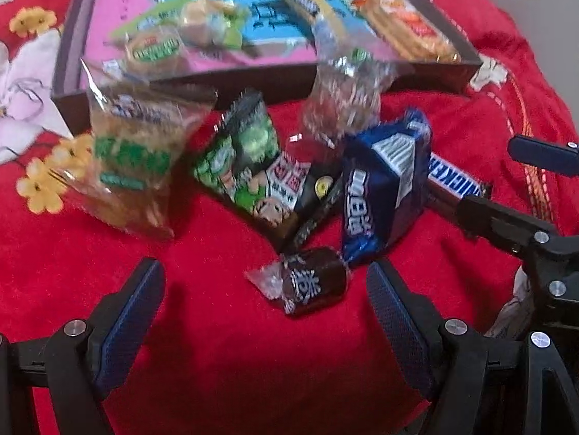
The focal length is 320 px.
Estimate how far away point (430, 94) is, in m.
0.204
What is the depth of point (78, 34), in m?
0.172
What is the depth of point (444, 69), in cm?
19.5
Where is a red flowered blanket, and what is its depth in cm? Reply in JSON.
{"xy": [18, 237], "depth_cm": 11.4}
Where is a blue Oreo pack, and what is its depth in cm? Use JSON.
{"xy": [384, 186], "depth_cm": 13.1}
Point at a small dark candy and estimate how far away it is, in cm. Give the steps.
Location: (312, 281)
Endpoints: (265, 297), (346, 265)
Size in the image = √((346 − 265)² + (297 − 265)²) = 87 px
Physical size ≈ 3.8 cm
Depth = focal length × physical size ÷ size in the image = 320 × 3.8 ÷ 87 = 14.0 cm
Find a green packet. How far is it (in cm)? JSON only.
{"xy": [247, 160], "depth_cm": 13.8}
